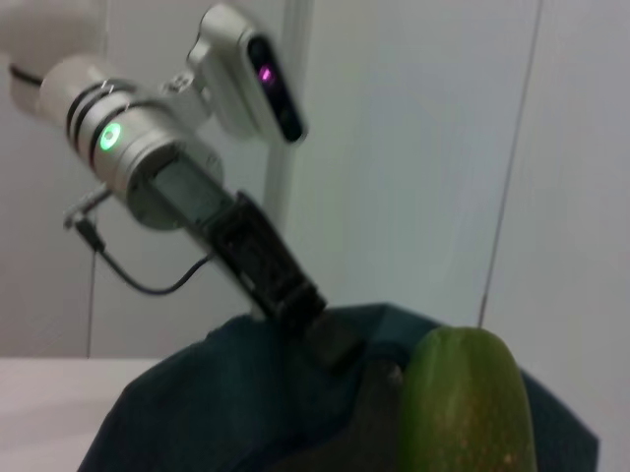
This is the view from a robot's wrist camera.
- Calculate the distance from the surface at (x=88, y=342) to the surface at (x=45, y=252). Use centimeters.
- 25.5cm
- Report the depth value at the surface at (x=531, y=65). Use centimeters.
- The depth is 55.9cm.
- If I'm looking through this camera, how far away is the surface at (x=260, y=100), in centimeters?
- Estimated at 39.2cm.
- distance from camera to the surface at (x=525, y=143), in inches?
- Roughly 22.0in from the viewpoint.
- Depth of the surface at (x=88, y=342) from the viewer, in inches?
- Depth: 59.6in.
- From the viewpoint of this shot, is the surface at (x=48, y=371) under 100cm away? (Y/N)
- Y
